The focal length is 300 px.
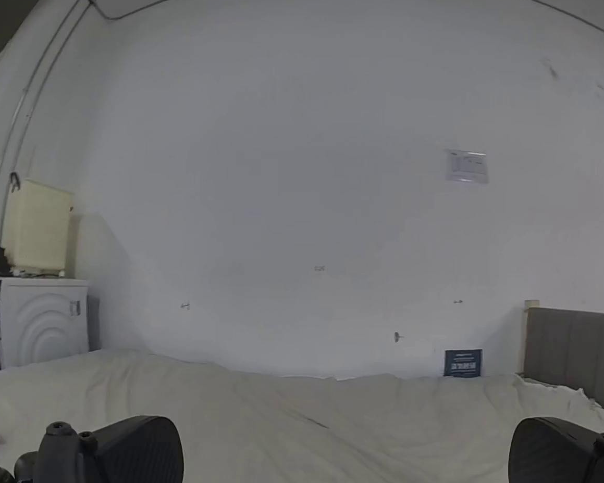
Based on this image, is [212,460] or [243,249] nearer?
[212,460]

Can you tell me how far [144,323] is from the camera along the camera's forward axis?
4.489ft

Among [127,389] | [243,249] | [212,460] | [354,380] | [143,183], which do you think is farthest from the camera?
[143,183]

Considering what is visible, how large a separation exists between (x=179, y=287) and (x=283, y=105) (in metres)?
1.028

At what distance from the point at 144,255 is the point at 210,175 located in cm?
53.8

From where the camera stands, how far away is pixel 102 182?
1.580 meters

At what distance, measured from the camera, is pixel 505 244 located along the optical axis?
44.26 inches

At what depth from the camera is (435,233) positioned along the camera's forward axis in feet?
3.923

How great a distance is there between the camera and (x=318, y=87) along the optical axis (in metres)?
1.412

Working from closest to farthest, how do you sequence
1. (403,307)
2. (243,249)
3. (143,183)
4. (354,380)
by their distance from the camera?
(354,380)
(403,307)
(243,249)
(143,183)

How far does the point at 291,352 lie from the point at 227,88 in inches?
55.59

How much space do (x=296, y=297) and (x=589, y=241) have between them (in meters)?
1.523

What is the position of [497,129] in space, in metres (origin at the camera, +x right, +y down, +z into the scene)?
(0.959, -0.605, 1.220)

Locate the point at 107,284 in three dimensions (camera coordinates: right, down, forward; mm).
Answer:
(-1115, 207, 1457)

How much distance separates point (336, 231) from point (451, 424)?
0.882m

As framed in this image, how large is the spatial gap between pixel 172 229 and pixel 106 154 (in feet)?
2.673

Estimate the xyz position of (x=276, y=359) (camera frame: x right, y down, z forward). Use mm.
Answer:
(-118, 507, 1216)

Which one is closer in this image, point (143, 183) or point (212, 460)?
point (212, 460)

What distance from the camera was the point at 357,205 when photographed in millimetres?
1275

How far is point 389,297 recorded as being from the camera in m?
1.184

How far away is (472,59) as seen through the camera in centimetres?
130.8

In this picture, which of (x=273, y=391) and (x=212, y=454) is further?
(x=273, y=391)

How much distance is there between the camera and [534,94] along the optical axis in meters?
1.209
